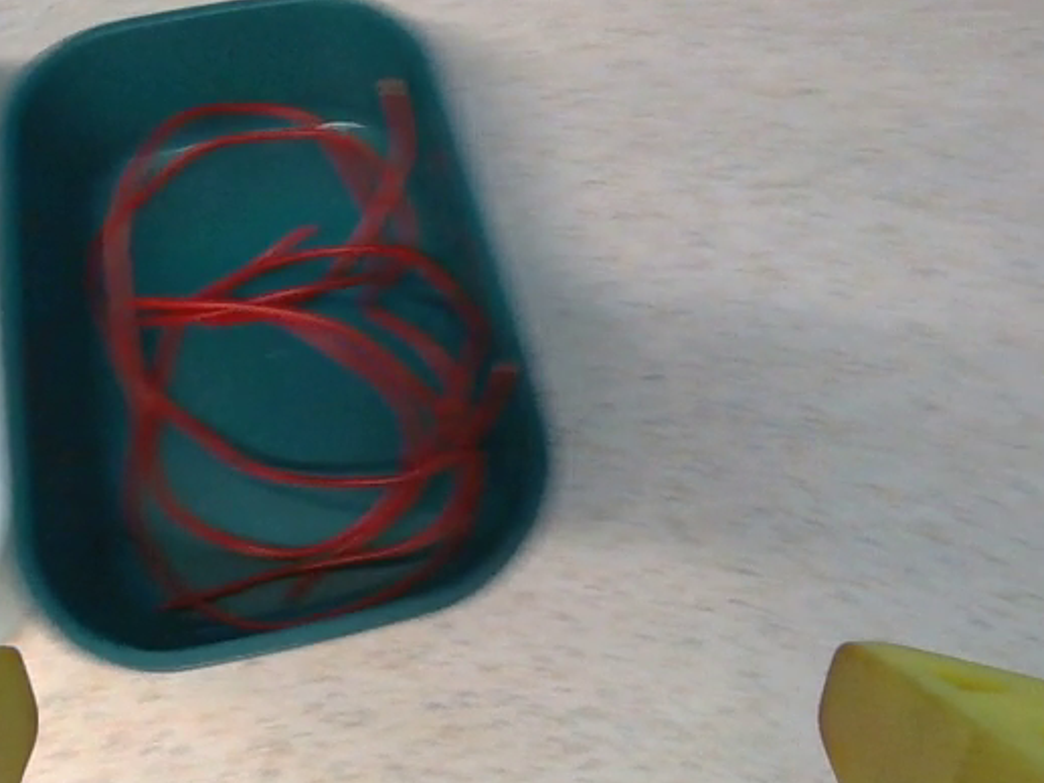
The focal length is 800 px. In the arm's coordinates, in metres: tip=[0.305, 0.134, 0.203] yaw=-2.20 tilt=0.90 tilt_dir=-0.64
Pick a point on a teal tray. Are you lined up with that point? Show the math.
Teal tray: pixel (314, 51)
Spot straight below the gripper: (418, 738)
Offset right in the picture ~ -0.041 m
Offset up in the picture ~ 0.261 m
Picture right, in the arm's axes = (cos(yaw), sin(yaw)) = (cos(-2.20), sin(-2.20)) = (-0.589, -0.808)
Picture up, in the arm's axes = (-sin(yaw), cos(yaw)) = (0.808, -0.589)
Move = offset right * picture right + offset up * picture up = -0.041 * (-0.589, -0.808) + 0.261 * (0.808, -0.589) = (0.235, -0.121) m
Target = tip + move = (0.305, 0.134) + (0.235, -0.121) = (0.540, 0.013) m
Length of the move = sqrt(0.235**2 + (-0.121)**2) = 0.264 m
Lined up (within 0.02 m)? 0.264 >= 0.02, so no
